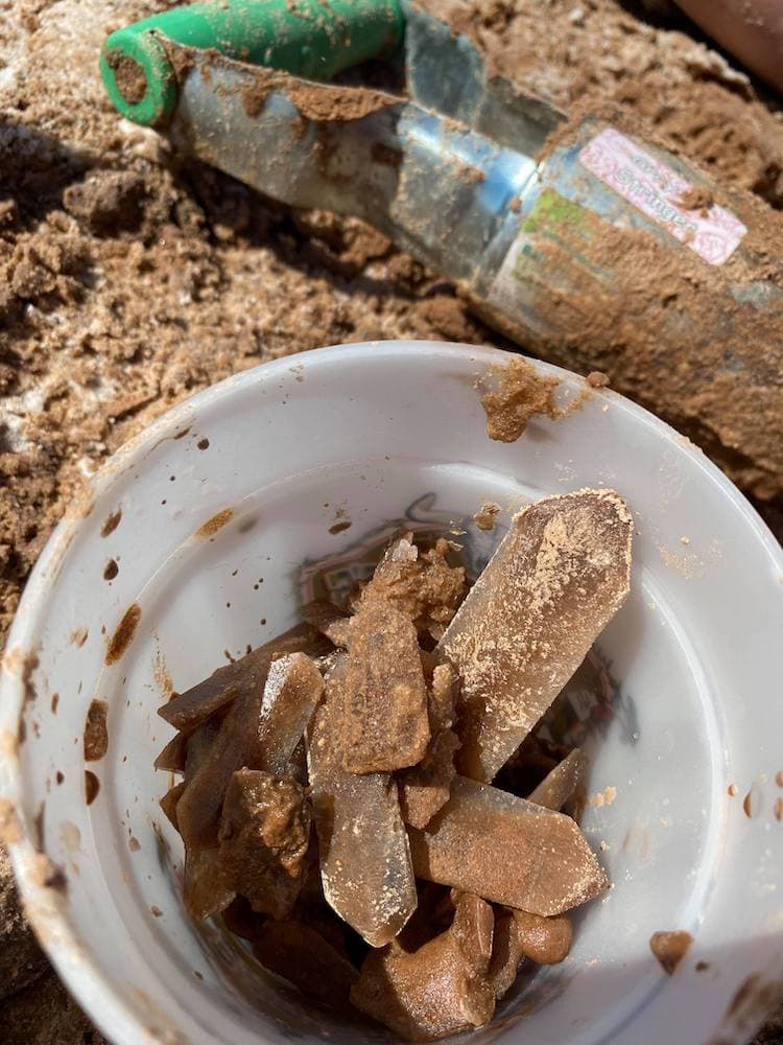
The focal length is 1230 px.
Input: Report the longest visible dimension of the crystal shard @ (535, 618). (in cm) Just the number.
Output: 7.0
Input: the crystal shard @ (535, 618), width
(in cm) Just the number.
Output: 3.0
Input: What's the biggest dimension of the brown crystal @ (357, 832)? (in cm) Just the number.
Output: 5.8
